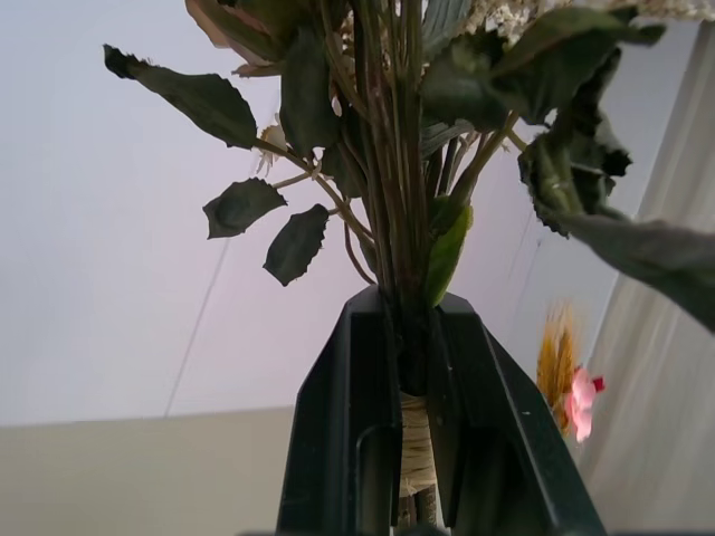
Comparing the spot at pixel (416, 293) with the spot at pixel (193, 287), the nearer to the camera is the spot at pixel (416, 293).
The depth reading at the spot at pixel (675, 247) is 6.7 centimetres.
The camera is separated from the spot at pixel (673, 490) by 91.2 centimetres.
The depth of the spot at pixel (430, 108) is 7.8 centimetres.
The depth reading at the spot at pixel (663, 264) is 6.7 centimetres.
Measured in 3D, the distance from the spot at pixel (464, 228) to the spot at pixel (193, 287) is 57.0 centimetres.
